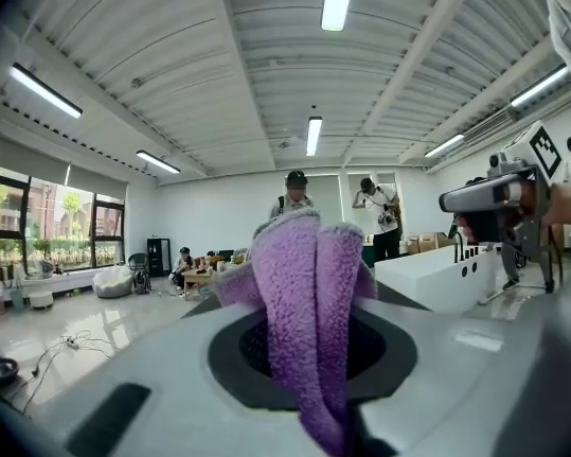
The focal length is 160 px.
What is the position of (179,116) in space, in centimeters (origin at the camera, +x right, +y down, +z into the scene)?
(-170.8, -170.4, 194.1)

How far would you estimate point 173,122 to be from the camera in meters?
2.054

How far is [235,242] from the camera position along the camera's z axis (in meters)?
4.183

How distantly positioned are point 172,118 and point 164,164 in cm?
110.1

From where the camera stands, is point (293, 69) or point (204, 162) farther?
point (204, 162)

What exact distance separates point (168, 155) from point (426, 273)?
4394 mm

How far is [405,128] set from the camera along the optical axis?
236.7 cm

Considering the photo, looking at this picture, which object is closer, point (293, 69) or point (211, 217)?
point (293, 69)

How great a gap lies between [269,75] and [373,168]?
3.714 m

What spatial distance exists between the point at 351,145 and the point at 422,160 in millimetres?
2547

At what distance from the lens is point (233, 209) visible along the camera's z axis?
165.38 inches

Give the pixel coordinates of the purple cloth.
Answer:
(311, 317)

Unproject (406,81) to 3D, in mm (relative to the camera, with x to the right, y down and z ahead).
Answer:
(1463, -1812, 1166)

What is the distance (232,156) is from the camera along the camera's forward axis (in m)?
3.517

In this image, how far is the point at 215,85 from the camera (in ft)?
4.976

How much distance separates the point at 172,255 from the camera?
4.146 meters

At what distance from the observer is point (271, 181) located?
4.199 meters
